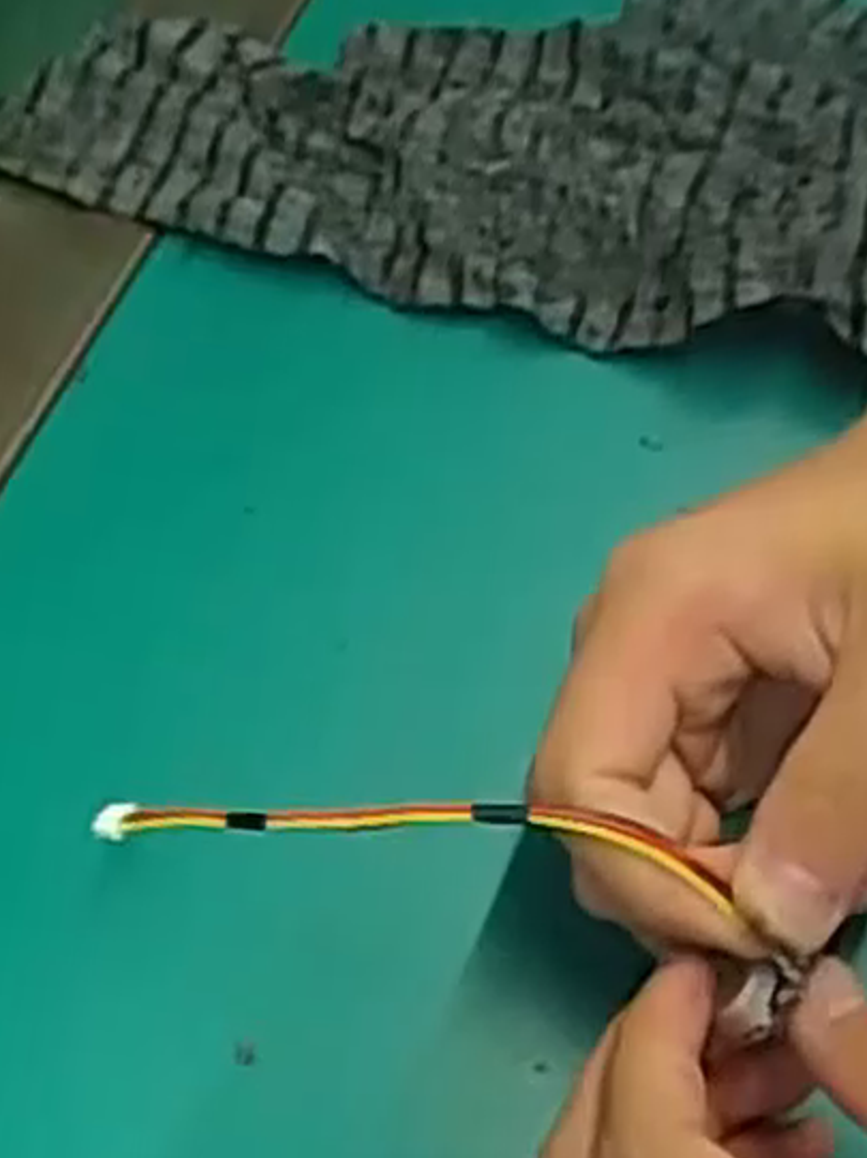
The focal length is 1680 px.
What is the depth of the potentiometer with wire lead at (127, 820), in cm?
30.6
